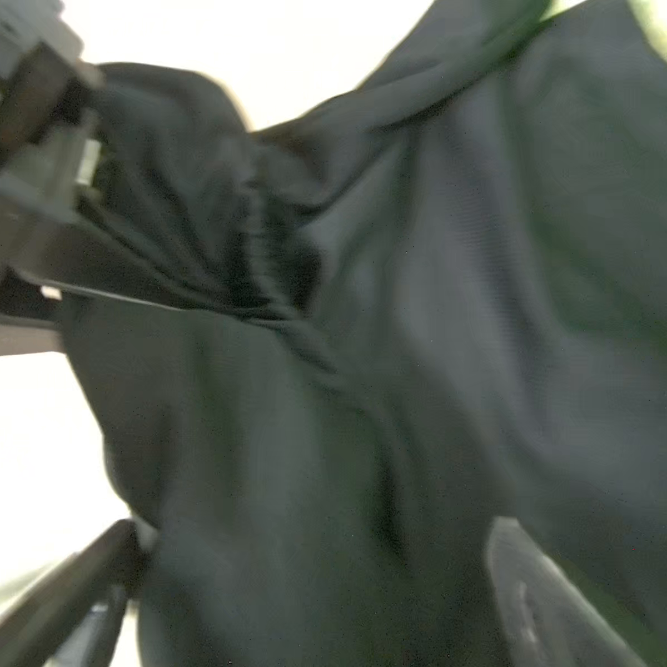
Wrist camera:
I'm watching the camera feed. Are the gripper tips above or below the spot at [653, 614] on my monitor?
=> above
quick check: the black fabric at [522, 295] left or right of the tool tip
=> right
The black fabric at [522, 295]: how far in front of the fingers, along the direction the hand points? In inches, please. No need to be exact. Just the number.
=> 3
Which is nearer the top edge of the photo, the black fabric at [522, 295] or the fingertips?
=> the black fabric at [522, 295]
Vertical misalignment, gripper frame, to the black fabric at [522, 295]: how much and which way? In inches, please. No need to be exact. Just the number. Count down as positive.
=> -1
